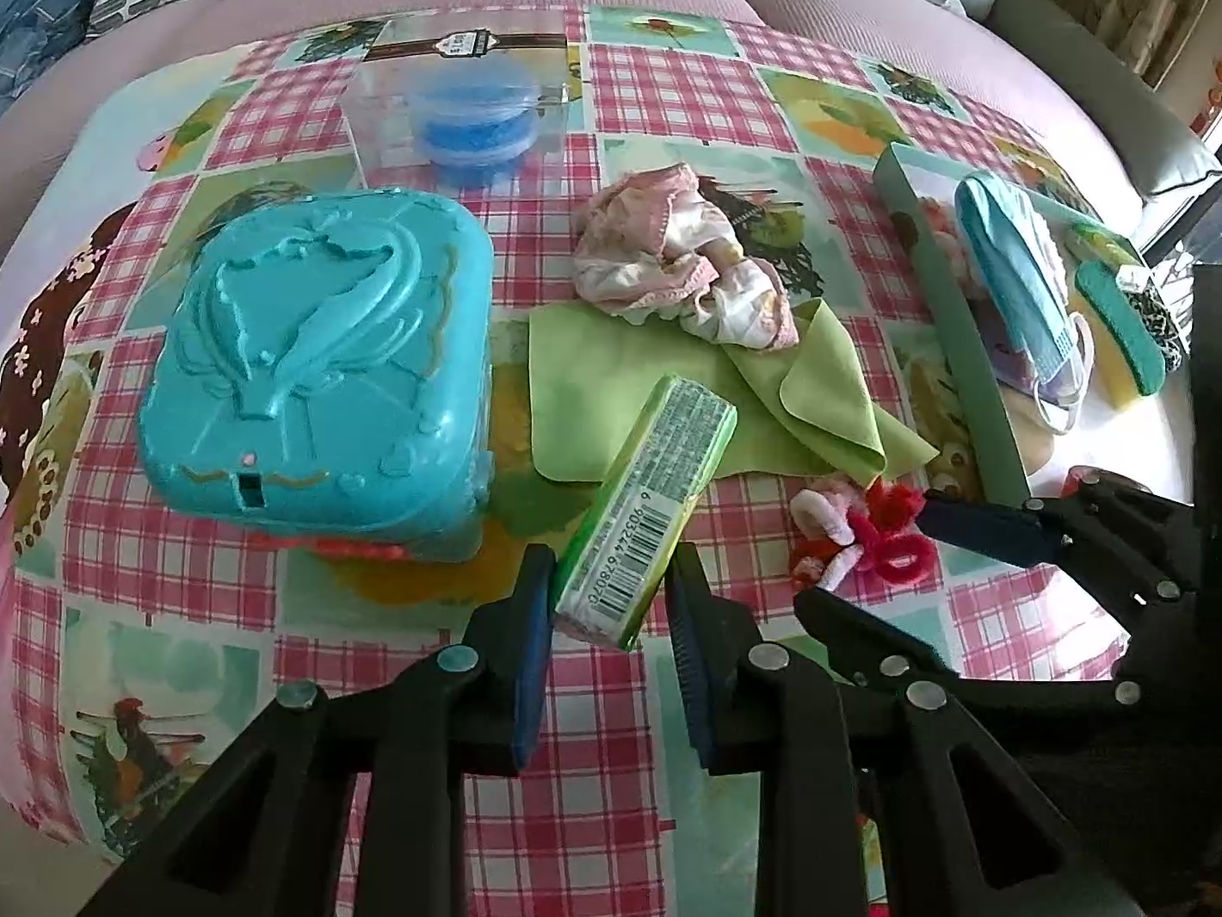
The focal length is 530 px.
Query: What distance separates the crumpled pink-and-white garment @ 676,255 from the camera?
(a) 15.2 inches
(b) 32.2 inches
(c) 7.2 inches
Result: c
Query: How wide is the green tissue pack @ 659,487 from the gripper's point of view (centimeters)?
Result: 2.1 centimeters.
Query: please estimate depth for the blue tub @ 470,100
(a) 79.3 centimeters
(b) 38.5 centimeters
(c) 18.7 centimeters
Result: c
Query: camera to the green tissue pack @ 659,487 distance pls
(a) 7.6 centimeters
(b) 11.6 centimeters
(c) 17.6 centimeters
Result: b
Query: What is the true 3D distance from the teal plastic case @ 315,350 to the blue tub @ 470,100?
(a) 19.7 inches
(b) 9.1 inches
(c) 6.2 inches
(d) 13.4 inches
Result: c
